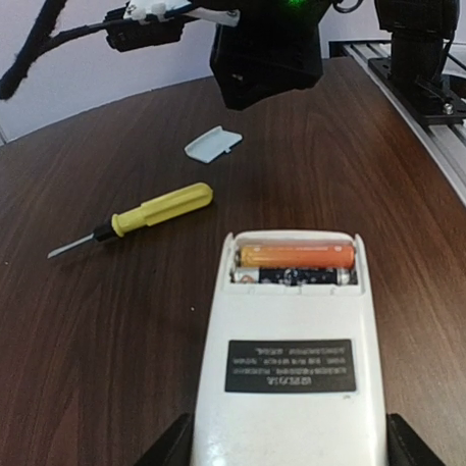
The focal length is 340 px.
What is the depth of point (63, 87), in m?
0.499
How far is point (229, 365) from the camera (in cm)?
9.5
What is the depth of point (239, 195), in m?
0.268
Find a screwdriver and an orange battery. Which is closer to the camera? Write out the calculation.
Screwdriver: pixel (196, 196), depth ≈ 25.2 cm
Orange battery: pixel (311, 255), depth ≈ 12.4 cm
Comparison: 12.4 < 25.2
Answer: orange battery
